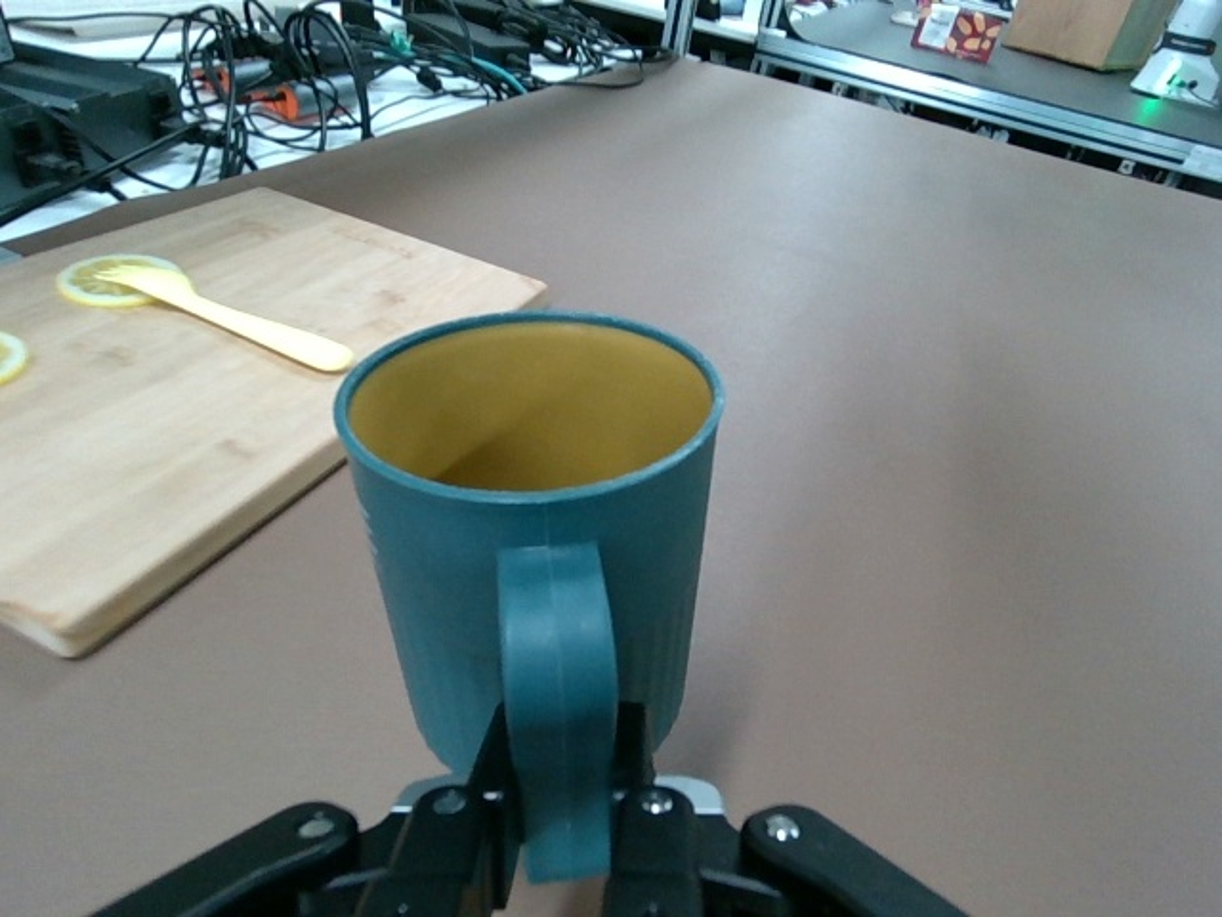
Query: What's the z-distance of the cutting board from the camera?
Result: Roughly 313 mm from the viewpoint.
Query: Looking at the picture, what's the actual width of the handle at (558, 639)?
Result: Something like 17 mm.
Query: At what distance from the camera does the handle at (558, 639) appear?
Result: The depth is 117 mm.
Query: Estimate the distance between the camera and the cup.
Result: Roughly 196 mm from the viewpoint.
